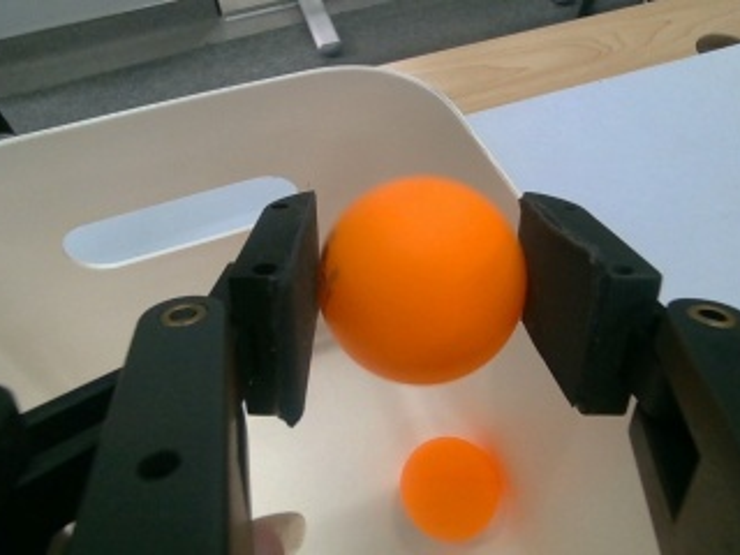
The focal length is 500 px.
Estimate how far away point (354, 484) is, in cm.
22.9
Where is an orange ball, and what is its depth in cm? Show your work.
Position in the image: (452, 484)
Opposite edges: (406, 467), (495, 512)
Size in the image = √((495 - 406)² + (512 - 467)²) = 100 px
True size ≈ 4.1 cm
Depth = focal length × true size / size in the image = 500 × 4.1 / 100 = 20.5 cm
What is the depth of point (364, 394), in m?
0.249
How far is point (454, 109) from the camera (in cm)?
14.1
